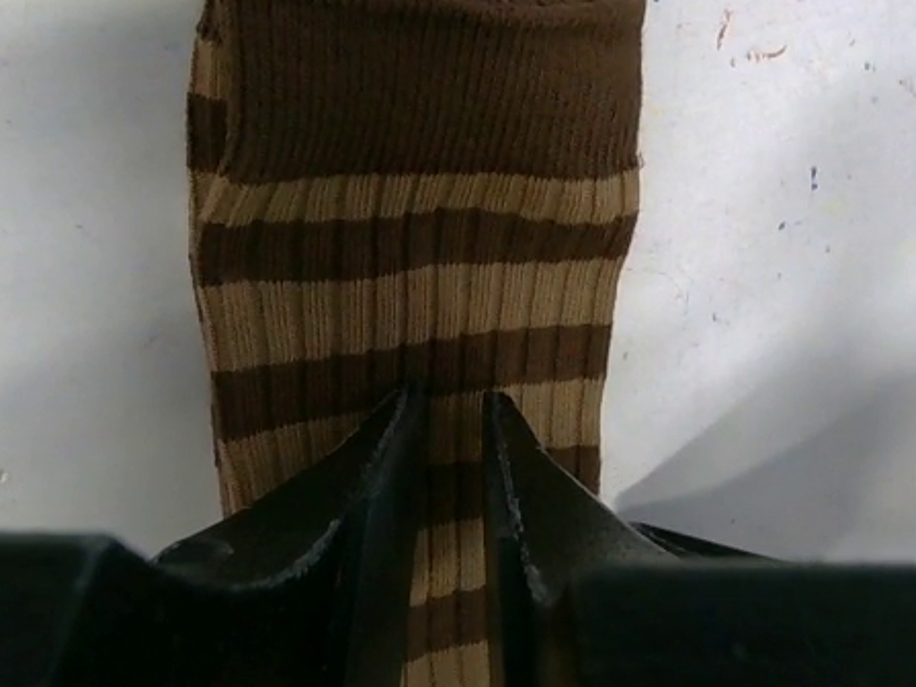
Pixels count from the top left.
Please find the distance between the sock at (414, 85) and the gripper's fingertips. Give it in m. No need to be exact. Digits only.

0.06

